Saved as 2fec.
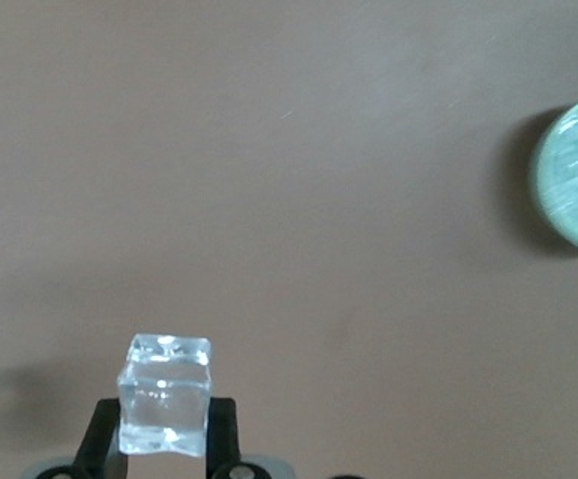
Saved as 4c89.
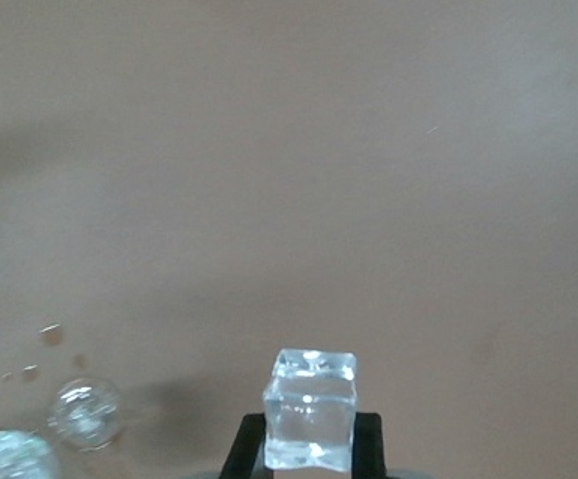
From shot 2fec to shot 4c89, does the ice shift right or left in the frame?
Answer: right
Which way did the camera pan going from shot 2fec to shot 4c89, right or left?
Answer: left
